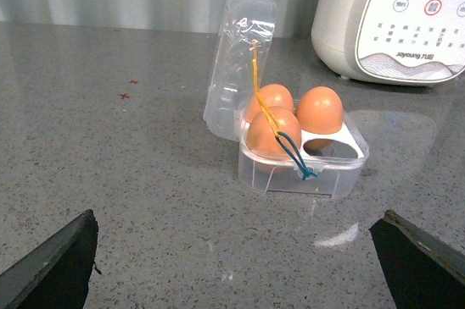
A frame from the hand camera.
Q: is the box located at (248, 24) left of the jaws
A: No.
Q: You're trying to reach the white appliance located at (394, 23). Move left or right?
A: From what I can see, right.
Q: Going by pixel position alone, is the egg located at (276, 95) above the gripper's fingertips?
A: Yes.
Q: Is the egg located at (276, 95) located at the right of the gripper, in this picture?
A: Yes.
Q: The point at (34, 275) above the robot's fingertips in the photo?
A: No.
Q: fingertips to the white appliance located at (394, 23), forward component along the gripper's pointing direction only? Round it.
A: The white appliance located at (394, 23): 14 in.
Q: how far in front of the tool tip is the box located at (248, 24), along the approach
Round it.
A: About 6 in along the axis.
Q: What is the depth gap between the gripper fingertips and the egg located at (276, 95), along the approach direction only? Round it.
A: 8 in in the pointing direction.
